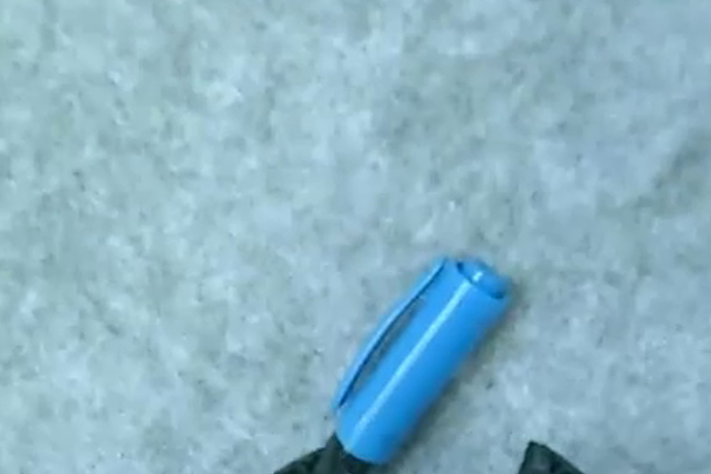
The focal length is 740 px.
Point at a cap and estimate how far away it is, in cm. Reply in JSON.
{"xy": [416, 358], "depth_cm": 12.9}
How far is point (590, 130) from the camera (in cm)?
12.3
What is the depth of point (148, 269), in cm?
14.3
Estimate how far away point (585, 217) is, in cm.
12.8
